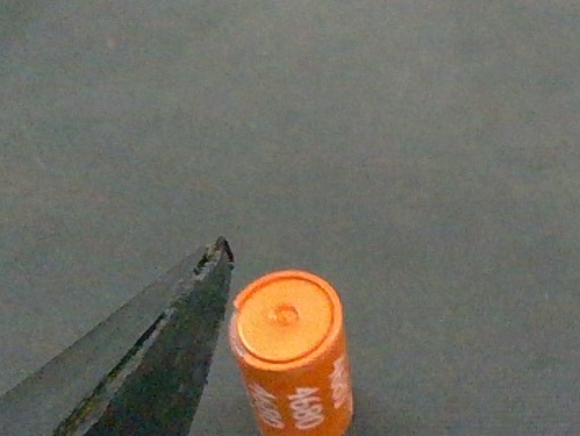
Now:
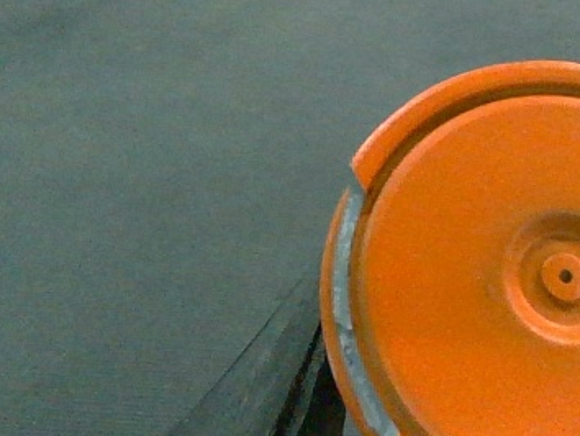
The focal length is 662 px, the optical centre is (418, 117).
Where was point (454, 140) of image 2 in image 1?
moved
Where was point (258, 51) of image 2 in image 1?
[251, 43]
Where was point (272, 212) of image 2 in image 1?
hidden
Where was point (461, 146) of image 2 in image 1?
moved
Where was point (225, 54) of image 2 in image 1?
[213, 49]
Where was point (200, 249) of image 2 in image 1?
hidden
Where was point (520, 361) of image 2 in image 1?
out of view
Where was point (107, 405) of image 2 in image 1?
out of view
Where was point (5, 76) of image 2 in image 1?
out of view
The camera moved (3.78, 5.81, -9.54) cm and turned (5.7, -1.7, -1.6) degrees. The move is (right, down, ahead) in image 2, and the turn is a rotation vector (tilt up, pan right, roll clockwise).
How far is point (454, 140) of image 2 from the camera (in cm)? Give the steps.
Match in image 1: it moved, so can't triangulate
Depth by eye: about 6.7 cm
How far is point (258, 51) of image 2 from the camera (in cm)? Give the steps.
Match in image 1: (251, 43)
Lens distortion: small
Without the rotation = (251, 43) rotated by (-5.7, 1.7, 1.6) degrees = (274, 105)
Parallax in y = 105 - 51 = 54 px
Pixels from centre = 105 - 117 = -12 px
Depth = (focal length * move down - pixels from centre * move ahead) / parallax = (662 * 5.81 - (-12) * (-9.54)) / 54 = (3846.22 - 114.48) / 54 = 3731.74 / 54 = 69.1 cm
